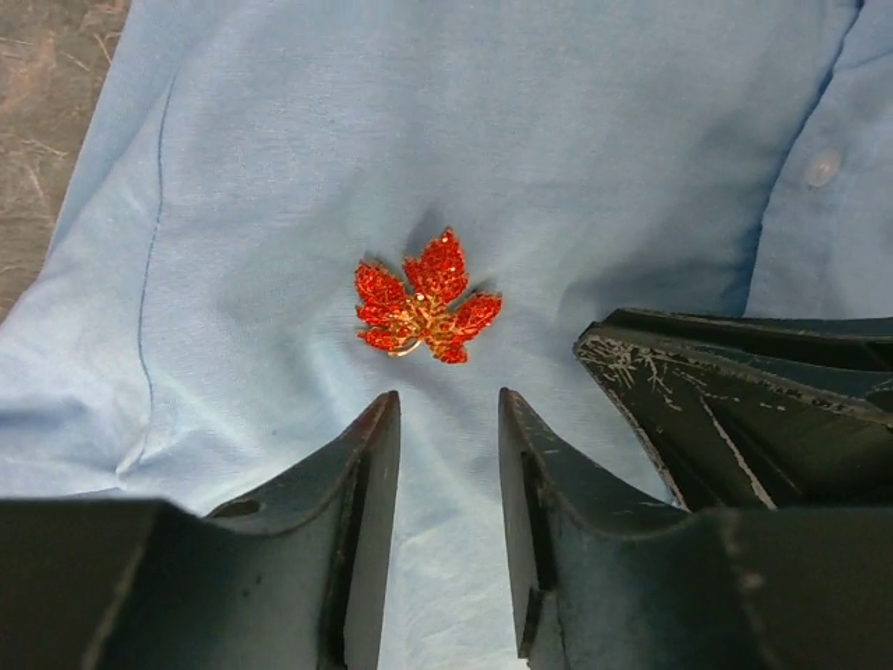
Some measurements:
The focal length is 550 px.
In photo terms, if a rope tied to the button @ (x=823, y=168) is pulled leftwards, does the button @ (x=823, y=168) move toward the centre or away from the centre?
toward the centre
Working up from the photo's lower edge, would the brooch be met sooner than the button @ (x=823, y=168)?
yes
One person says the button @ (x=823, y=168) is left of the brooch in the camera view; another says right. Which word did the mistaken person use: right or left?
left
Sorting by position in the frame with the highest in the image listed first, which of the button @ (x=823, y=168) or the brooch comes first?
the button
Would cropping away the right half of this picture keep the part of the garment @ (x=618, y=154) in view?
no
